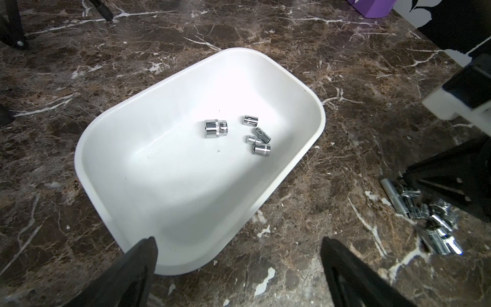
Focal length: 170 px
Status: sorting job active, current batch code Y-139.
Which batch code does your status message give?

Y-139

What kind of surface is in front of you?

It is a dark brown, marble-patterned surface with pale veins.

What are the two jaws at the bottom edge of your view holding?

Nothing

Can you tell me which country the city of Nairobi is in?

Nairobi is in Kenya.

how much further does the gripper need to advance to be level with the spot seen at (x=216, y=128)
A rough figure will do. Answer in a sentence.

The approach-axis offset between the TCP and the spot seen at (x=216, y=128) is 15 centimeters.

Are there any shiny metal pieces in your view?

Yes, there are several shiny metal pieces.

